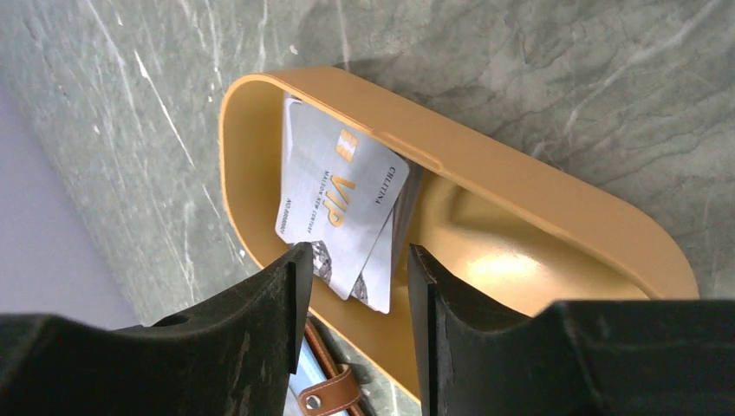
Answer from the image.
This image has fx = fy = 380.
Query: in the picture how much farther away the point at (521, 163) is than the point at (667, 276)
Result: 2.6cm.
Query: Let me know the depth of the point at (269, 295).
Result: 9.6cm.
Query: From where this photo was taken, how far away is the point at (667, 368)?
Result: 3.1cm.
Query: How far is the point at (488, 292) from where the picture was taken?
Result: 16.1cm.
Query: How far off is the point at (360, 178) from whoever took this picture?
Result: 14.8cm.
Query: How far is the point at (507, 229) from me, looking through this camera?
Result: 14.4cm.
